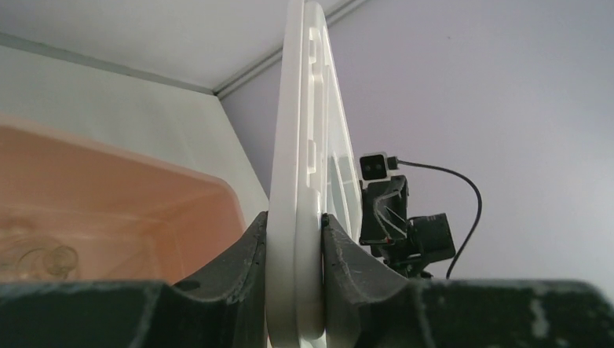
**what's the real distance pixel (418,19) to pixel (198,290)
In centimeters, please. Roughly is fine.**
About 86 centimeters.

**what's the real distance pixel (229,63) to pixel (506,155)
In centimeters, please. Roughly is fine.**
About 68 centimeters.

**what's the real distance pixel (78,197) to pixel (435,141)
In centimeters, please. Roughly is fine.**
About 72 centimeters.

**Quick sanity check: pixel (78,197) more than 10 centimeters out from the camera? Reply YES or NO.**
YES

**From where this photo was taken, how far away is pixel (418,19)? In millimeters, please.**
Depth: 785 millimeters.

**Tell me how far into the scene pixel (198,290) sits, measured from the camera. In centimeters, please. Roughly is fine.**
7 centimeters.

